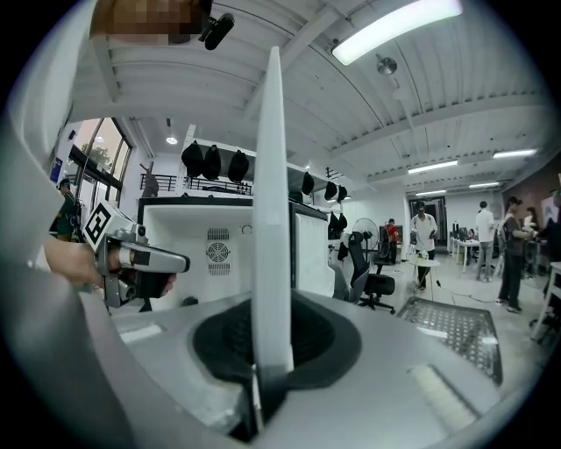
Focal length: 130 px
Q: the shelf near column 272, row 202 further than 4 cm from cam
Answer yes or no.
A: yes
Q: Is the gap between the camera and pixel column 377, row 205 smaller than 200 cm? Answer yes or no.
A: no
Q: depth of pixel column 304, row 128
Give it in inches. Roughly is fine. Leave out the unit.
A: 80
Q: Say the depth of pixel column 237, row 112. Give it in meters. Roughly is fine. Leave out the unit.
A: 1.56
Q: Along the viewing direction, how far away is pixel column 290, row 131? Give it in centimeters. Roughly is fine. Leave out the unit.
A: 213
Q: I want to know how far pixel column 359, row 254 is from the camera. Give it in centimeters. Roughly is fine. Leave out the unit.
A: 177
